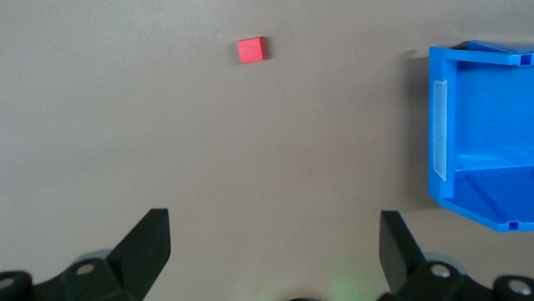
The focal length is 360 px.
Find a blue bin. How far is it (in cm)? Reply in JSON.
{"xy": [510, 106], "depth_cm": 59.3}
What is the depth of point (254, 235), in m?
0.670
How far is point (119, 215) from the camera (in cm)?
67.8
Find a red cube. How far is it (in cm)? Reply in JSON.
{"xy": [251, 48], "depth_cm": 55.7}
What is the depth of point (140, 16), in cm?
58.5
